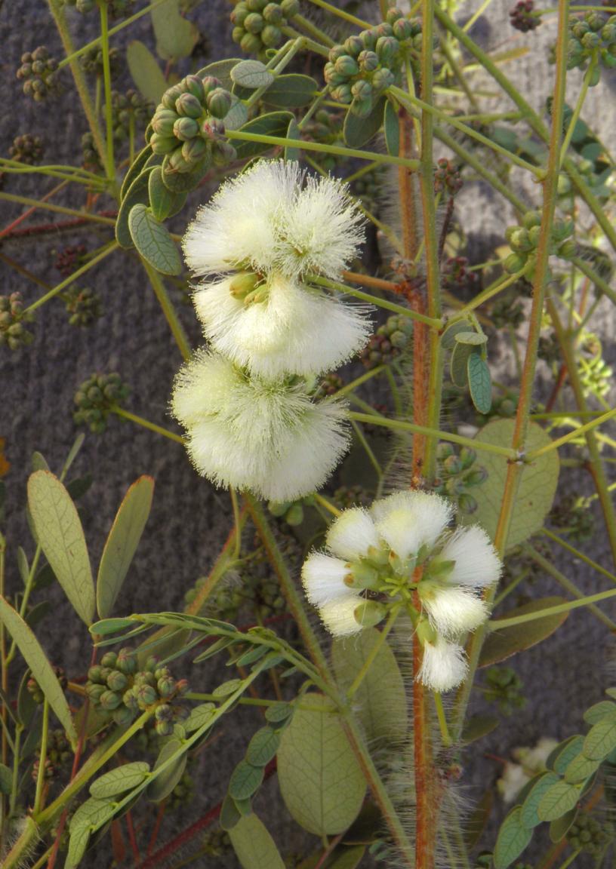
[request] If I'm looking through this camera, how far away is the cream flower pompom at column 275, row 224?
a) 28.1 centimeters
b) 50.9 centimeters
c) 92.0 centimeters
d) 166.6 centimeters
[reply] a
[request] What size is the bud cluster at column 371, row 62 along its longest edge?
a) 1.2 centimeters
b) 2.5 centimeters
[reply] b
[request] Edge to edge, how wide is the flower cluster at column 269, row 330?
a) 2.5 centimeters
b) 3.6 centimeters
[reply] b
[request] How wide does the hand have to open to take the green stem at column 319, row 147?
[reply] 0.2 centimeters
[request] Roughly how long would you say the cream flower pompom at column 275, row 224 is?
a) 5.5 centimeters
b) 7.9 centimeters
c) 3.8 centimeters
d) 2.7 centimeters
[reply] c
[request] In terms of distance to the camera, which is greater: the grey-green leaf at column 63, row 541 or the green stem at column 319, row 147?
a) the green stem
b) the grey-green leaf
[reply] b
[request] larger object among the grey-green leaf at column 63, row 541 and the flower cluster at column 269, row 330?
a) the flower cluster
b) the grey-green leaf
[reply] a
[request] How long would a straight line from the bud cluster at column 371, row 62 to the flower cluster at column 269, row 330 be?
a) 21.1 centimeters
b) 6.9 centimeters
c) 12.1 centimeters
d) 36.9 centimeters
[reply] b
